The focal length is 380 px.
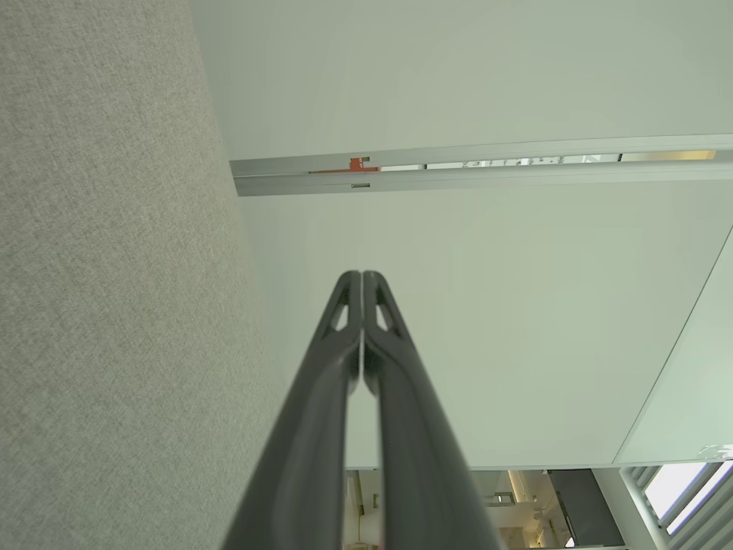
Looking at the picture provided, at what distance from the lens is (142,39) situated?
0.228 meters

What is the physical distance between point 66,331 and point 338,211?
1.946 feet

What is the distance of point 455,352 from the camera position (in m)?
0.930

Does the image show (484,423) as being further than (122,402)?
Yes

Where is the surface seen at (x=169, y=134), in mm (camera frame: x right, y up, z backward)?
(-141, 102, -257)

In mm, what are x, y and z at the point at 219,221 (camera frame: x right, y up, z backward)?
(-136, 49, -338)

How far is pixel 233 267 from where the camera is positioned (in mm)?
367

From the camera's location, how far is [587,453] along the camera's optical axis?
110.7 cm

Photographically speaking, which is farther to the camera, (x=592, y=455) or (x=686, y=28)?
(x=592, y=455)

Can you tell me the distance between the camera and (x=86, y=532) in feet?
0.576

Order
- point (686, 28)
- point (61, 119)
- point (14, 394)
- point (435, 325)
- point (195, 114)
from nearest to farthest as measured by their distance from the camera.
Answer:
point (14, 394)
point (61, 119)
point (195, 114)
point (686, 28)
point (435, 325)

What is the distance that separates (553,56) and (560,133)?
127mm

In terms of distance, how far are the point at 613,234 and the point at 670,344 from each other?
355 mm

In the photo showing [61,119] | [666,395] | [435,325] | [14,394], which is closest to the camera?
[14,394]

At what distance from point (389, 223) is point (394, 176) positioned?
0.311 ft

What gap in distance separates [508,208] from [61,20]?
2.315 ft

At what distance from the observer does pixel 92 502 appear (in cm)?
18.0

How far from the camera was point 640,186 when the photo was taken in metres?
0.699

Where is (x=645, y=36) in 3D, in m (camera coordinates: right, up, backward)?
(0.432, 0.370, -0.564)

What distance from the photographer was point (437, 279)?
81.7 cm

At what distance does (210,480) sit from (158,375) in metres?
0.120

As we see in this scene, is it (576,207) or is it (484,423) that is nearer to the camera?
(576,207)

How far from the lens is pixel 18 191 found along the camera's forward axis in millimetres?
144
